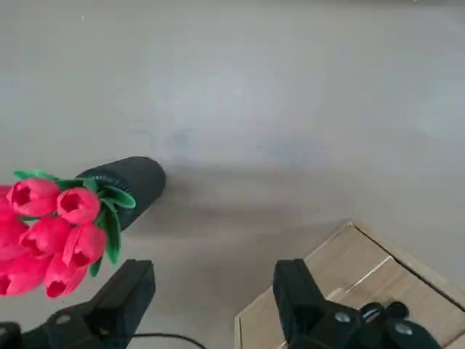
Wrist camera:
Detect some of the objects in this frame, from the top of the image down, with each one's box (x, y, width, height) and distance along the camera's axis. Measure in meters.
1. black vase: [76, 156, 90, 74], 0.435 m
2. pink tulip bouquet: [0, 170, 136, 127], 0.240 m
3. wooden box: [235, 222, 230, 127], 0.461 m

